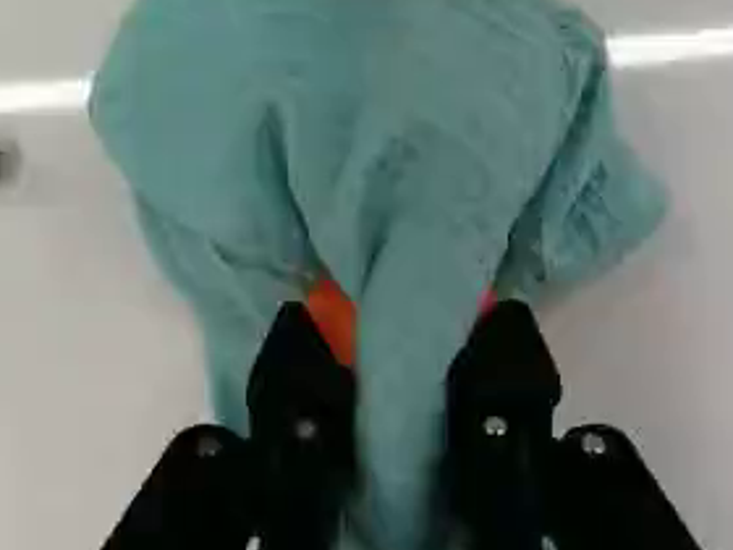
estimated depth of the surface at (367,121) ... 0.135 metres
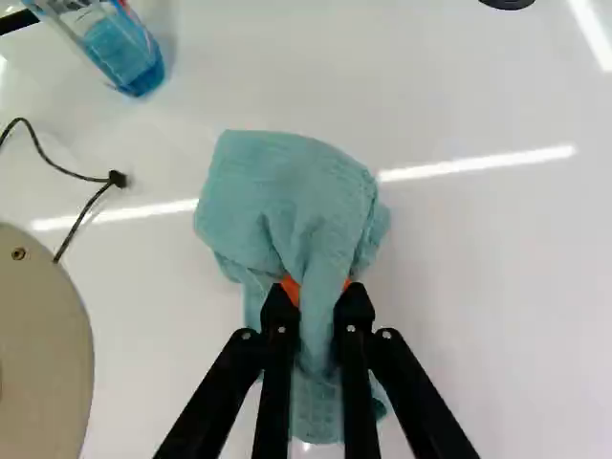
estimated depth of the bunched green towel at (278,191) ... 0.152 metres
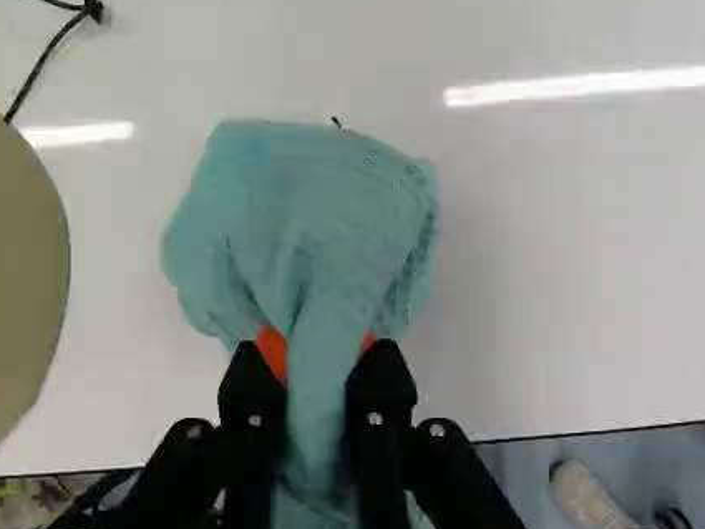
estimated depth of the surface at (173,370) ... 0.249 metres
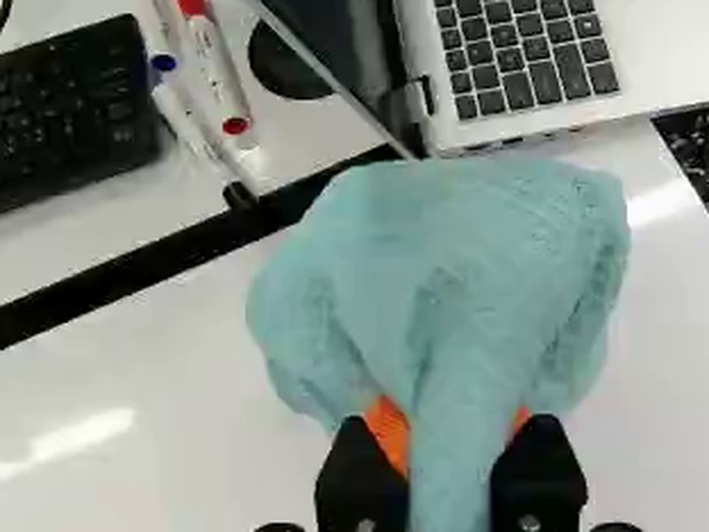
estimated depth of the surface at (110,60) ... 0.412 metres
